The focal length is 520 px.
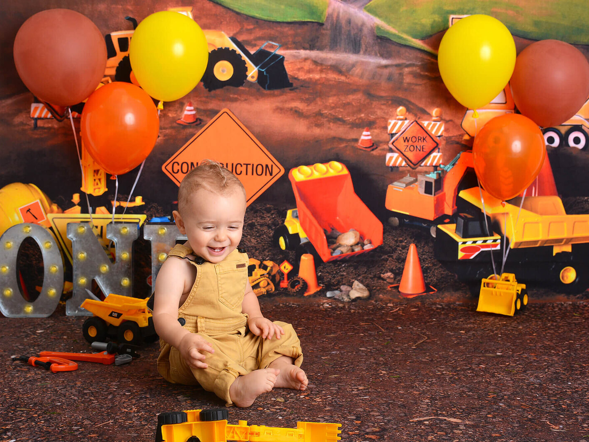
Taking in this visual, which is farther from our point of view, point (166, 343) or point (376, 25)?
point (376, 25)

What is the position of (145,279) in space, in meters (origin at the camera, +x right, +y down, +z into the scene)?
(-0.83, 0.33, 2.91)

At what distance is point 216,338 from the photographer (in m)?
1.80

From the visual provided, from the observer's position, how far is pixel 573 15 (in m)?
2.94

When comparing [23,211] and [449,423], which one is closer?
[449,423]

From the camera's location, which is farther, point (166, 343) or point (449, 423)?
point (166, 343)

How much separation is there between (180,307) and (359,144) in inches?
62.9

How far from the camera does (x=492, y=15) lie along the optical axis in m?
2.94

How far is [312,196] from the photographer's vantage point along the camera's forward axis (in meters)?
2.98

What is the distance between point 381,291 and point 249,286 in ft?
4.06

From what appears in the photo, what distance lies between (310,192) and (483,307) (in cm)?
115

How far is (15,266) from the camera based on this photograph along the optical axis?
8.82 feet

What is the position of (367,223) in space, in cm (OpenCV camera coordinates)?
(43, 2, 302)

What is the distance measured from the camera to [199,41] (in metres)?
2.54

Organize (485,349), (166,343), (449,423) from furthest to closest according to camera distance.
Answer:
(485,349) > (166,343) > (449,423)

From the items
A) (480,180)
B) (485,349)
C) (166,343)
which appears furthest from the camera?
(480,180)

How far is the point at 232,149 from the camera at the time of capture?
2.92 metres

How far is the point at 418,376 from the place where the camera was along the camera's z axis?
193 cm

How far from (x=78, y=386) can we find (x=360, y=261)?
1.68 meters

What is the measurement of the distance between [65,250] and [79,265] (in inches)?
9.4

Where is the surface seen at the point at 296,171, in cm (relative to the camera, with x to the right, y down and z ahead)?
(1, -28, 296)

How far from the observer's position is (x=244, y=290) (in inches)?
75.1

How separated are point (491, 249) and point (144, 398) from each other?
213cm
